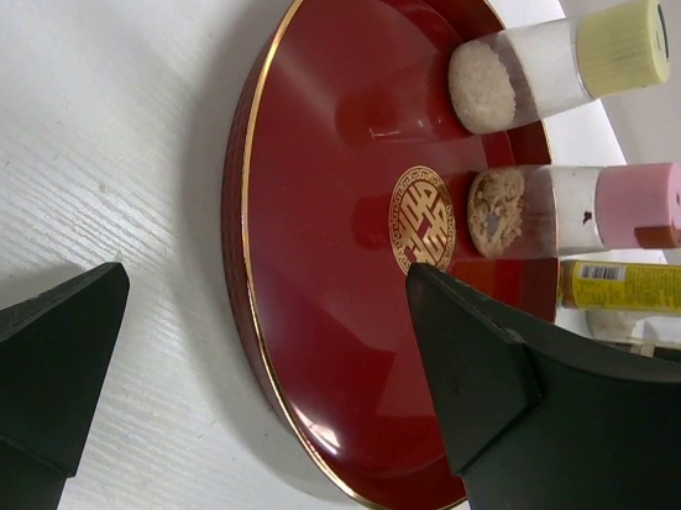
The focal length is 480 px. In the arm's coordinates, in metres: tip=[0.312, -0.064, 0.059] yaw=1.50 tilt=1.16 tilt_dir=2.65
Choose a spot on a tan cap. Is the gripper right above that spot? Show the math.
Tan cap: at (623, 40)
Where the gripper would land: (183, 274)
Offset right in the image ≈ 0.187 m
Offset up in the image ≈ 0.118 m
Image right, in the arm's axes = (cos(yaw), sin(yaw)) = (cos(1.50), sin(1.50)) = (0.071, 0.997)
Image up, in the arm's axes = (-sin(yaw), cos(yaw)) = (-0.997, 0.071)
Move = offset right × image right + offset up × image up = 0.187 × (0.071, 0.997) + 0.118 × (-0.997, 0.071) = (-0.104, 0.195) m
Target = tip + move = (0.312, -0.064) + (-0.104, 0.195) = (0.208, 0.131) m
Length of the move = √((-0.104)² + 0.195²) = 0.221 m
Lined up (within 0.02 m)? 0.221 ≥ 0.02, so no
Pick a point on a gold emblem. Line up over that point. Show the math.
Gold emblem: at (422, 210)
Where the gripper would land: (183, 274)
Offset right in the image ≈ 0.157 m
Offset up in the image ≈ 0.037 m
Image right, in the arm's axes = (cos(yaw), sin(yaw)) = (cos(1.50), sin(1.50)) = (0.071, 0.997)
Image up, in the arm's axes = (-sin(yaw), cos(yaw)) = (-0.997, 0.071)
Move = offset right × image right + offset up × image up = 0.157 × (0.071, 0.997) + 0.037 × (-0.997, 0.071) = (-0.026, 0.159) m
Target = tip + move = (0.312, -0.064) + (-0.026, 0.159) = (0.286, 0.095) m
Length of the move = √((-0.026)² + 0.159²) = 0.161 m
Lined up already (within 0.02 m)? 0.161 ≥ 0.02, so no
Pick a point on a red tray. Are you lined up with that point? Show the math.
Red tray: at (354, 163)
Where the gripper would land: (183, 274)
Offset right in the image ≈ 0.095 m
Offset up in the image ≈ 0.057 m
Image right, in the arm's axes = (cos(yaw), sin(yaw)) = (cos(1.50), sin(1.50)) = (0.071, 0.997)
Image up, in the arm's axes = (-sin(yaw), cos(yaw)) = (-0.997, 0.071)
Move = offset right × image right + offset up × image up = 0.095 × (0.071, 0.997) + 0.057 × (-0.997, 0.071) = (-0.050, 0.099) m
Target = tip + move = (0.312, -0.064) + (-0.050, 0.099) = (0.262, 0.035) m
Length of the move = √((-0.050)² + 0.099²) = 0.111 m
Lined up (within 0.02 m)? 0.111 ≥ 0.02, so no
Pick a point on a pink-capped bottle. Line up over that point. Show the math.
Pink-capped bottle: at (529, 213)
Where the gripper would land: (183, 274)
Offset right in the image ≈ 0.212 m
Offset up in the image ≈ 0.037 m
Image right, in the arm's axes = (cos(yaw), sin(yaw)) = (cos(1.50), sin(1.50)) = (0.071, 0.997)
Image up, in the arm's axes = (-sin(yaw), cos(yaw)) = (-0.997, 0.071)
Move = offset right × image right + offset up × image up = 0.212 × (0.071, 0.997) + 0.037 × (-0.997, 0.071) = (-0.022, 0.214) m
Target = tip + move = (0.312, -0.064) + (-0.022, 0.214) = (0.290, 0.150) m
Length of the move = √((-0.022)² + 0.214²) = 0.215 m
Lined up already (within 0.02 m)? 0.215 ≥ 0.02, so no
